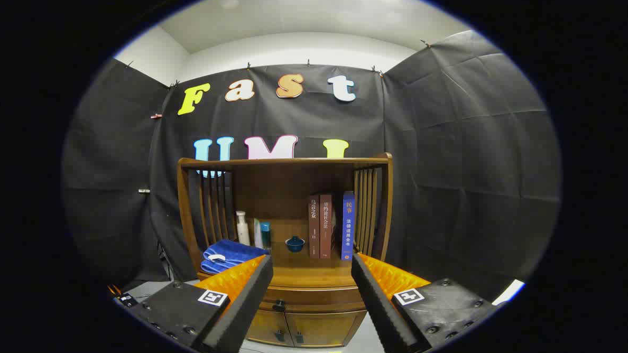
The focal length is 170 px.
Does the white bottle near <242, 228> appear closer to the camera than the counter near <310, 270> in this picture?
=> no
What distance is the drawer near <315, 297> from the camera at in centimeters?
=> It's 36 centimetres away.
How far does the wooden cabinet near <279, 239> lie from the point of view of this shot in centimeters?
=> 72 centimetres from the camera.
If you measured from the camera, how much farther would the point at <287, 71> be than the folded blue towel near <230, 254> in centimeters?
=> Estimated 69 centimetres.
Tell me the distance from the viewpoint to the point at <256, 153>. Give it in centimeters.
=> 108 centimetres or so.
